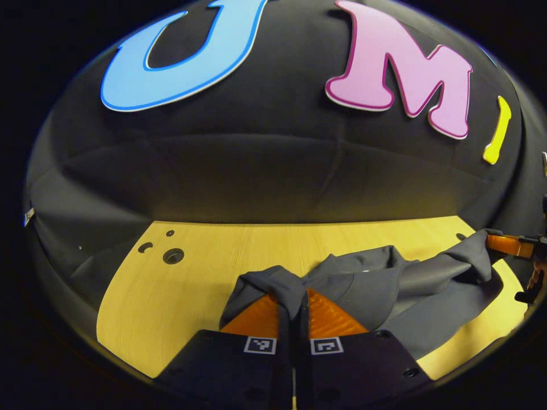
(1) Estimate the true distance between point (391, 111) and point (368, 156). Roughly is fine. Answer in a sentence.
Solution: I get 11 centimeters.
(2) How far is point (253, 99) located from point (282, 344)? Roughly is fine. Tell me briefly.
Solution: Estimated: 30 centimeters.
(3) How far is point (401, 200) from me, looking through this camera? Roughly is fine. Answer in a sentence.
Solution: The depth is 37 centimeters.
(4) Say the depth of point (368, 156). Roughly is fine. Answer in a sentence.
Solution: The depth is 29 centimeters.
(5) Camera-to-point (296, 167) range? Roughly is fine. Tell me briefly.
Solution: 32 centimeters, roughly.
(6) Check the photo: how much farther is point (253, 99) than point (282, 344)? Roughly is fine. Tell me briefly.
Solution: by 17 centimeters
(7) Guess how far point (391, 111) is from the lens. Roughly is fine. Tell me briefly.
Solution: Depth: 22 centimeters.
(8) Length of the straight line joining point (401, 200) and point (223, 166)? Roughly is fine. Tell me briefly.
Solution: Roughly 41 centimeters in a straight line.
